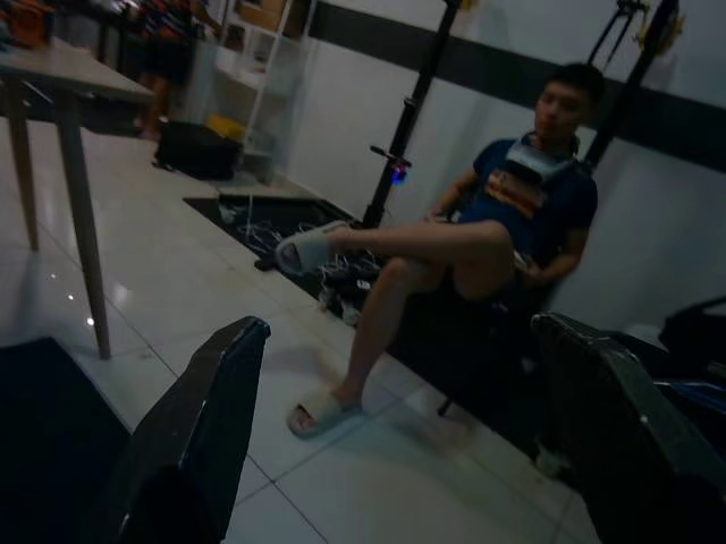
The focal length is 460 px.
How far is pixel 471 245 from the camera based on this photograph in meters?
1.14

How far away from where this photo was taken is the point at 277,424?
113.9 cm

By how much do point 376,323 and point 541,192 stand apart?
62.8 centimetres

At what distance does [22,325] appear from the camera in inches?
46.28

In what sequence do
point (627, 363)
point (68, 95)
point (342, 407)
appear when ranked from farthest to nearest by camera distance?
point (342, 407), point (68, 95), point (627, 363)

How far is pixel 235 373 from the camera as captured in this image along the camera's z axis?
8.3 centimetres

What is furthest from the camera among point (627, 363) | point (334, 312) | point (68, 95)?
point (334, 312)

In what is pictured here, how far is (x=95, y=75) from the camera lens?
94.4cm

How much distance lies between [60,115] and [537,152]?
1186mm

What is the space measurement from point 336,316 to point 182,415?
1.64 metres

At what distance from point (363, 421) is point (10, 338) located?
0.91 metres

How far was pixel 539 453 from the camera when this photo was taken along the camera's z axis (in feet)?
4.54

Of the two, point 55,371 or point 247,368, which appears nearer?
point 247,368

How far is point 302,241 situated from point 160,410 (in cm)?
110.1

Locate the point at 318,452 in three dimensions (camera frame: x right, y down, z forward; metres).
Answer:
(-0.120, 0.436, 1.104)

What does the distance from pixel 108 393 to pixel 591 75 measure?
145.3 centimetres

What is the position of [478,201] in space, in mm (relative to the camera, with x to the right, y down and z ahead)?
(350, -222, 1481)

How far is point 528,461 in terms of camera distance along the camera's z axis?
54.70 inches

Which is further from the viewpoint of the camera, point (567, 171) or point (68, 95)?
point (567, 171)

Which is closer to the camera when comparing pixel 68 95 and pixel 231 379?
pixel 231 379

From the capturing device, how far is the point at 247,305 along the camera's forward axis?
158.4 centimetres

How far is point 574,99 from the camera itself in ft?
4.06

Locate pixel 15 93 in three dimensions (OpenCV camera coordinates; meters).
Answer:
(-0.944, -0.474, 1.231)
